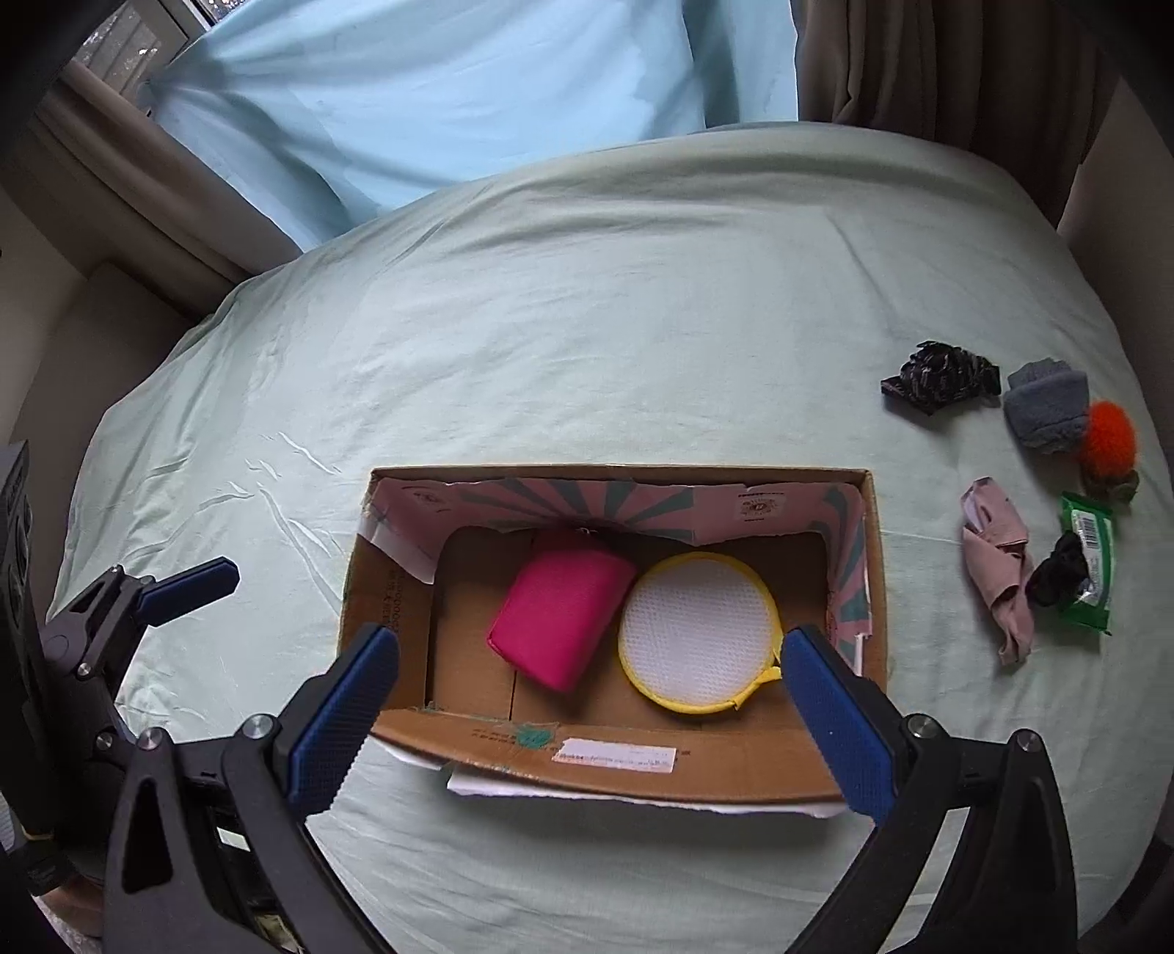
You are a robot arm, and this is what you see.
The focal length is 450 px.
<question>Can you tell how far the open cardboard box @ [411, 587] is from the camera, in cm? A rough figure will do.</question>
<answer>Looks like 31 cm.</answer>
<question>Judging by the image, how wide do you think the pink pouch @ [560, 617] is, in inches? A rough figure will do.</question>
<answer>About 3 in, judging by the image.</answer>
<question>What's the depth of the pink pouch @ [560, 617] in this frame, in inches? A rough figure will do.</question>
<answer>It's roughly 11 in from the lens.</answer>
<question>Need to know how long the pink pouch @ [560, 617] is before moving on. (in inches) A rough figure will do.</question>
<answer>It measures roughly 4 in.</answer>
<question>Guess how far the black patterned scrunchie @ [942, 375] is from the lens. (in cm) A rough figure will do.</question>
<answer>The camera is 25 cm from the black patterned scrunchie @ [942, 375].</answer>
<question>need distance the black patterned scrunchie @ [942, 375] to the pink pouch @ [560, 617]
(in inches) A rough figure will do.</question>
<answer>Close to 13 in.</answer>
